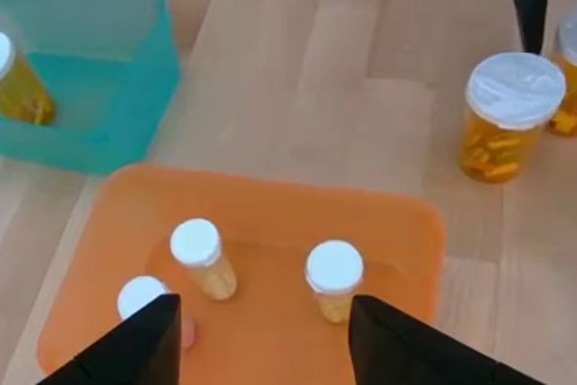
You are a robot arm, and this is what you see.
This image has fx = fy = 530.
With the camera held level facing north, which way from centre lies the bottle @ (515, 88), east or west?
East.
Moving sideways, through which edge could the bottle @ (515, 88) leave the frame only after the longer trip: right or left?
Left.
